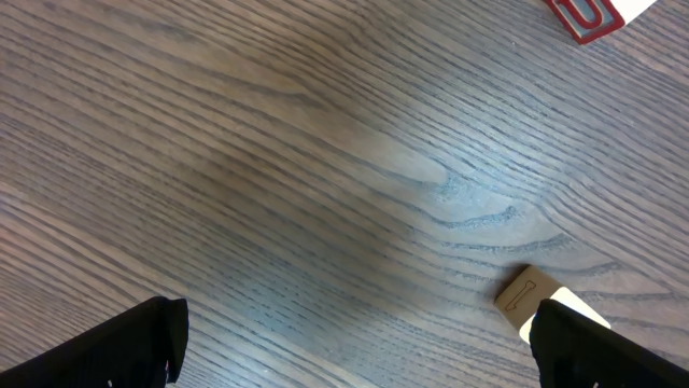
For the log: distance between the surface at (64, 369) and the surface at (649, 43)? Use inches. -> 9.5
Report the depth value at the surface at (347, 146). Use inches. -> 6.8
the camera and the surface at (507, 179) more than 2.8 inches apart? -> yes
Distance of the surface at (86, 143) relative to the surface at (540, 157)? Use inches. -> 9.0
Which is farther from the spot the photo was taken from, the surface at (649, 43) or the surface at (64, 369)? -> surface at (649, 43)
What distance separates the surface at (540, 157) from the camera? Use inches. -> 6.7
